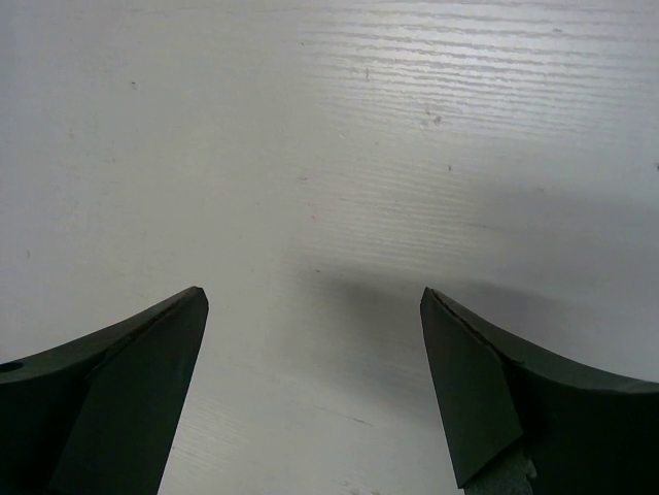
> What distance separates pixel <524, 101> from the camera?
17.2 centimeters or so.
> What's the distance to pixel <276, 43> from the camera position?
It's 20.7 centimeters away.
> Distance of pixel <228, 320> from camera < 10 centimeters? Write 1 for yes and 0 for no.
0
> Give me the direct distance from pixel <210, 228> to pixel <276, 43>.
It comes to 11.4 centimeters.
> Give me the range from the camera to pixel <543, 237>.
That's 18.2 centimeters.
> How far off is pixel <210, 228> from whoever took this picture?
That's 25.3 centimeters.
